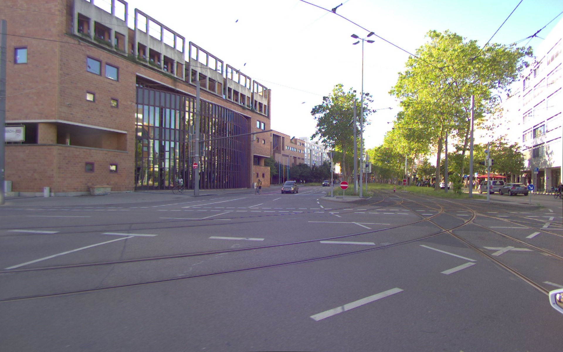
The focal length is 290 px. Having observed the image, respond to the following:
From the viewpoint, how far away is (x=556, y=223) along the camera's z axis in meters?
9.85

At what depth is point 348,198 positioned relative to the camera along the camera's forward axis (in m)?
20.6

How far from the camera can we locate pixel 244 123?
164ft

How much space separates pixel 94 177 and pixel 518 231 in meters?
32.6

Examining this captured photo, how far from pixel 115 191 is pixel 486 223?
28.5 m

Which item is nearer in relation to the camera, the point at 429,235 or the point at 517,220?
the point at 429,235

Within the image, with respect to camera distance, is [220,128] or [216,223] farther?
[220,128]

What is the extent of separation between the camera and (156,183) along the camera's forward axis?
113 ft

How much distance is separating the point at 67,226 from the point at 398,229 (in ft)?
29.3

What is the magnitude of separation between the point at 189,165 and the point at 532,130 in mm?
56449

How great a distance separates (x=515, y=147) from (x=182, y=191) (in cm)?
6464

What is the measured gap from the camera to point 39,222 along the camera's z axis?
8.33 metres

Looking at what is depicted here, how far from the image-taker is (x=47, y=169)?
25.6 metres

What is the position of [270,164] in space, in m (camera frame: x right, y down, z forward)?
(-3.33, -3.52, 75.41)

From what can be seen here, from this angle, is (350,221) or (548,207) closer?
(350,221)

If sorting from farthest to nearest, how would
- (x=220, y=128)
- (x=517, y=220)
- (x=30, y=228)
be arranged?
(x=220, y=128) > (x=517, y=220) > (x=30, y=228)

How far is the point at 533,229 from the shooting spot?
8.53m

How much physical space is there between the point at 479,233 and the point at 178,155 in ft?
111

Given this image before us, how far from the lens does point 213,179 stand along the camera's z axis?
40321 mm

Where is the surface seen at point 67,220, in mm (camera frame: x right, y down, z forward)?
(-6621, 1231, 8823)

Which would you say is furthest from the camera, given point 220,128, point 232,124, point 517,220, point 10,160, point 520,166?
point 520,166

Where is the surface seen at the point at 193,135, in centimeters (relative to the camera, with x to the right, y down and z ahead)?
(-978, -438, 3115)

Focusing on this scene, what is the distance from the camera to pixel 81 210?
1164 centimetres
